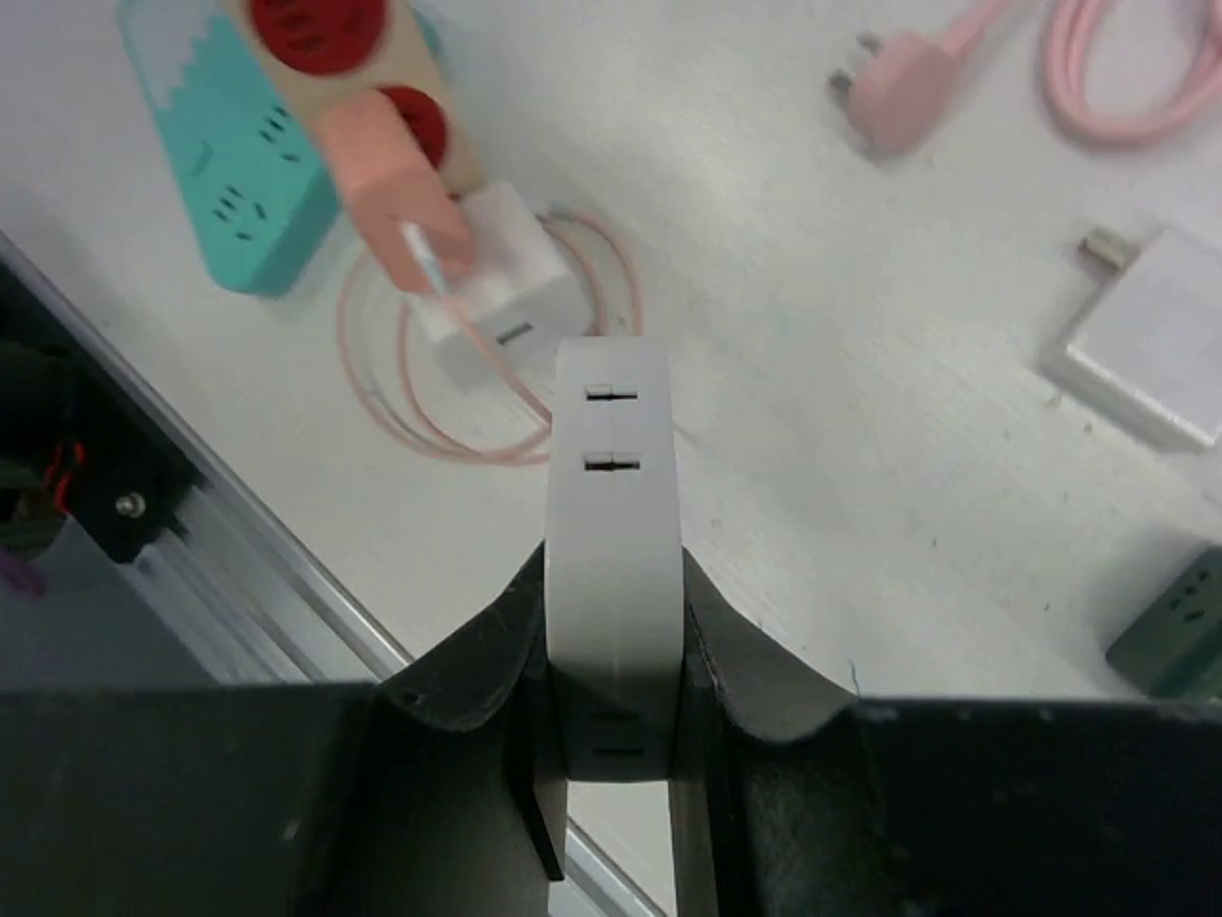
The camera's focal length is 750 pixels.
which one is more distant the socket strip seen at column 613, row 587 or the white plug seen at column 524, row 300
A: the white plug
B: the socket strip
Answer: A
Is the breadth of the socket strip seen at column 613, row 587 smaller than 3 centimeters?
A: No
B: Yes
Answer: B
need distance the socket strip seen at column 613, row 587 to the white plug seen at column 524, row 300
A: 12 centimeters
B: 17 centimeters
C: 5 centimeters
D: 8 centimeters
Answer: B
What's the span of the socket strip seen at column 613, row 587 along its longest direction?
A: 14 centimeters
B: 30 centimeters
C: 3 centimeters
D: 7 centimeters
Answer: D
